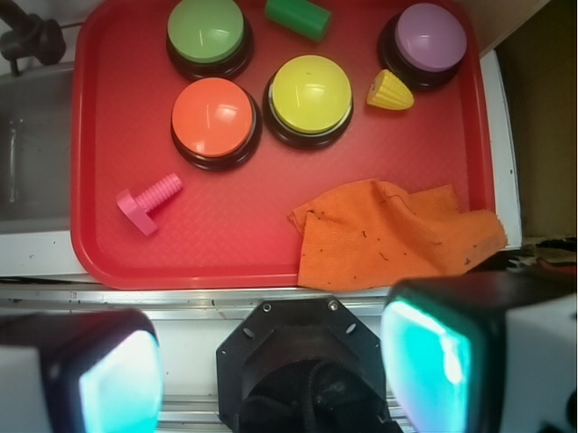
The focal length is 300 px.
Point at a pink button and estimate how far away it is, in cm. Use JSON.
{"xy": [431, 35], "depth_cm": 27.6}
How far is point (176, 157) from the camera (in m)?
0.29
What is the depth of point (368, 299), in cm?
28.5
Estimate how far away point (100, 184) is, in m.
0.29
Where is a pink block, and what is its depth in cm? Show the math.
Position in the image: (146, 201)
Opposite edges: (129, 220), (175, 174)
Apparent size = sqrt((175 - 129)^2 + (220 - 174)^2) = 65 px
Actual size ≈ 5.8 cm
Distance from the camera = focal length * actual size / apparent size = 300 * 5.8 / 65 = 26.8 cm
